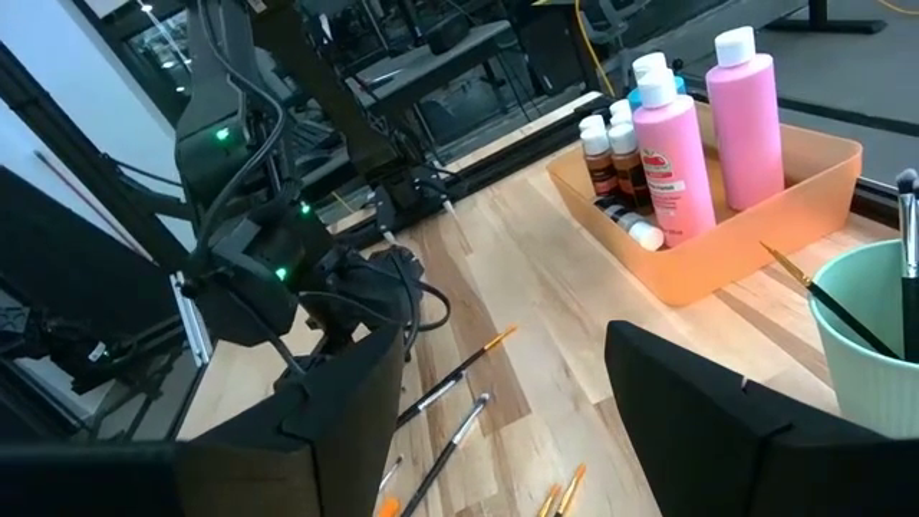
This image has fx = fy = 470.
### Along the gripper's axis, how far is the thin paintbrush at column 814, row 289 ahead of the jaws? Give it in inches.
4.2

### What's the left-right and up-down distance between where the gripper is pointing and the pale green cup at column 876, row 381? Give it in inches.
right 6.4; down 2.5

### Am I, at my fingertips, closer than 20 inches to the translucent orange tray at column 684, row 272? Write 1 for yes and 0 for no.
1

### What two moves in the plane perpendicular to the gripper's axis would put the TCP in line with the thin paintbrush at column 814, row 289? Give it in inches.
right 6.1; down 1.4

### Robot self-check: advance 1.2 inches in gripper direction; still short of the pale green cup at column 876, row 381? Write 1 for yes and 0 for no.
1

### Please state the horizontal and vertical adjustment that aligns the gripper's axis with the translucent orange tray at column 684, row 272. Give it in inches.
right 6.3; down 3.3

